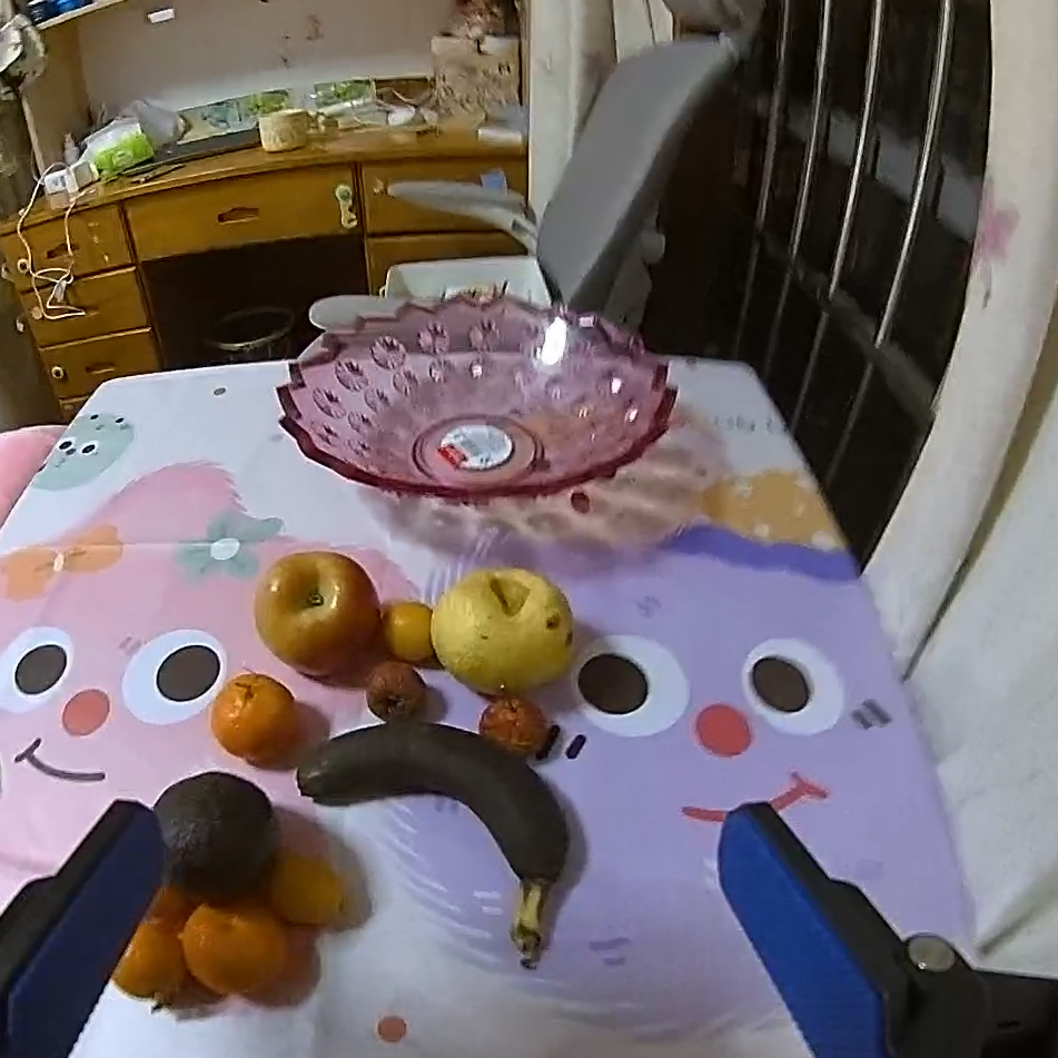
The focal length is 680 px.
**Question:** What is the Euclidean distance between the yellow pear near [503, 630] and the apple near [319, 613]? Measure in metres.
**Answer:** 0.094 metres

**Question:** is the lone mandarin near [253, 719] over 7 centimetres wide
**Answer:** no

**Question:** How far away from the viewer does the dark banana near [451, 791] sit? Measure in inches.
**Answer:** 12.3 inches

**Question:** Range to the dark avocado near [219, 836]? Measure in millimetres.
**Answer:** 253 millimetres

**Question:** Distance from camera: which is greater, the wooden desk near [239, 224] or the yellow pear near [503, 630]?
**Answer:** the wooden desk

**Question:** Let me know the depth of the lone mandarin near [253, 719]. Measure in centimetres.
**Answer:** 32.0 centimetres

